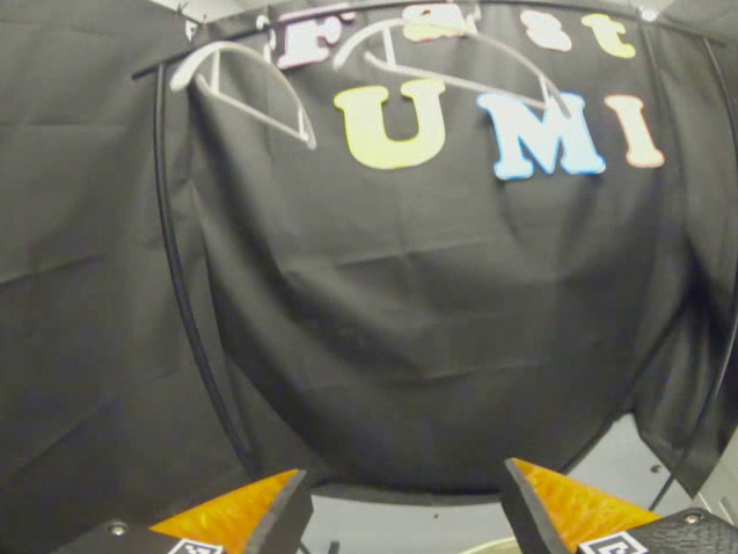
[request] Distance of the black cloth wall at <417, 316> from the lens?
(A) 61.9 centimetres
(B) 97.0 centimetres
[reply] B
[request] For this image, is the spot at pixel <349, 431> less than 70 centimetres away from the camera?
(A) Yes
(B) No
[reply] B
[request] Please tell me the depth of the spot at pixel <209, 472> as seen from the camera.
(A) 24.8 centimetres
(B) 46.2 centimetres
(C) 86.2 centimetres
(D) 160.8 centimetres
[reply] C
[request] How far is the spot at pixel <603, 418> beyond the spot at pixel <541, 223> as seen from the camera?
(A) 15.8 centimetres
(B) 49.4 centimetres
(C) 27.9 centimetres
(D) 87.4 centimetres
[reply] A
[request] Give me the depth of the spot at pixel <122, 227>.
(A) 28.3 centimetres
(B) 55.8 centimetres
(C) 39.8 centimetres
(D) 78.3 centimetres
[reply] D
